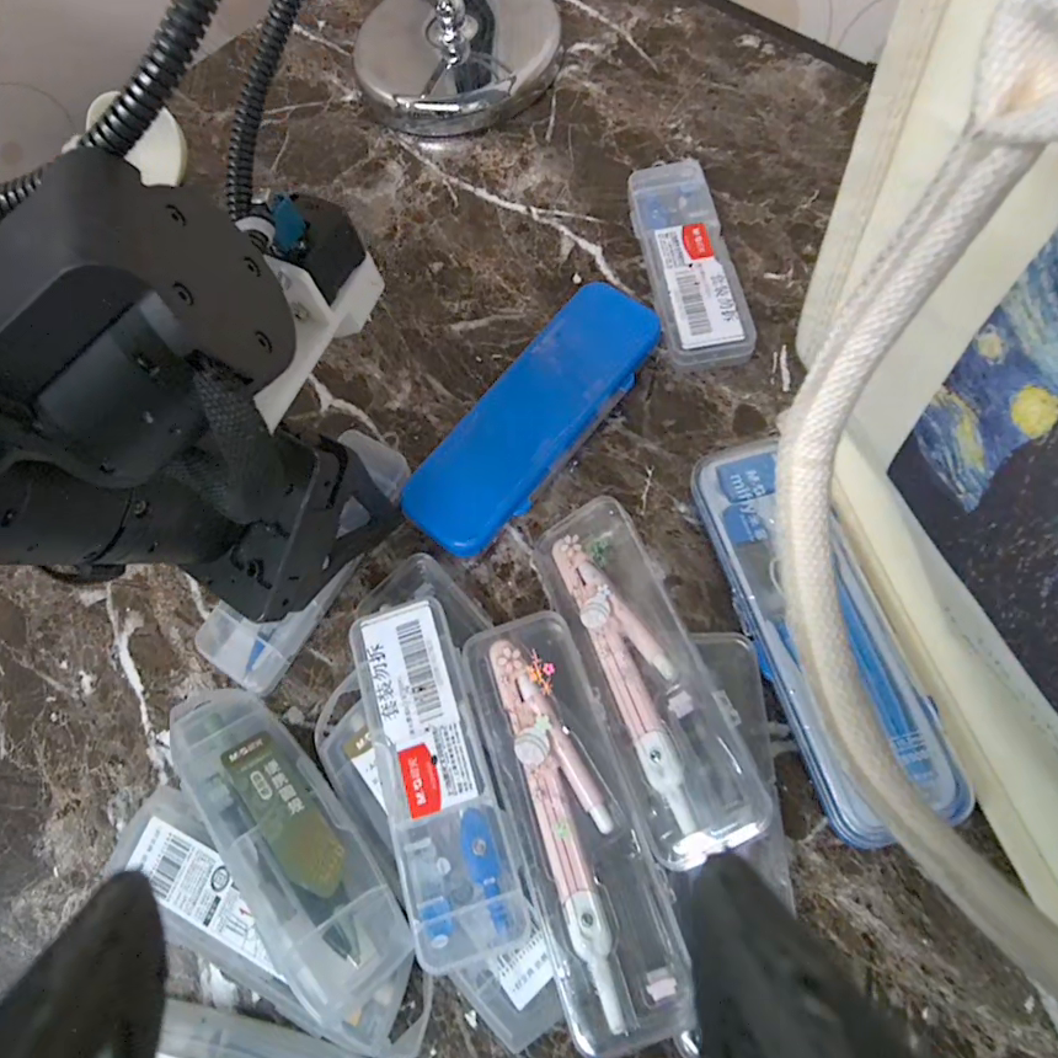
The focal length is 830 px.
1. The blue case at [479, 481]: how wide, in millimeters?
52 mm
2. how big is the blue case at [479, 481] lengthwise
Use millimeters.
159 mm
